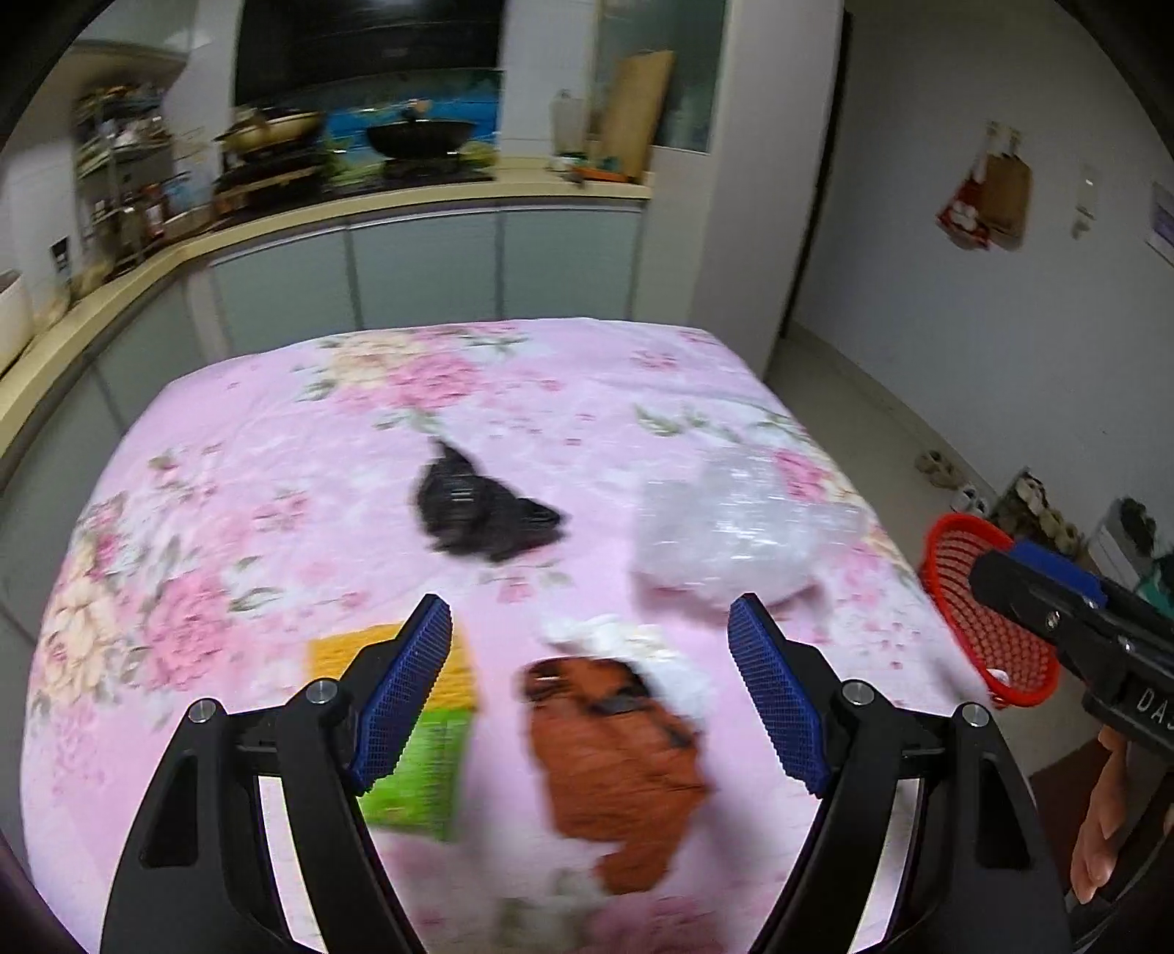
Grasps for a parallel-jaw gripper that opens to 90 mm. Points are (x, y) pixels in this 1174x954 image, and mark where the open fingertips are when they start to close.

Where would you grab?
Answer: [[444, 565], [484, 461]]

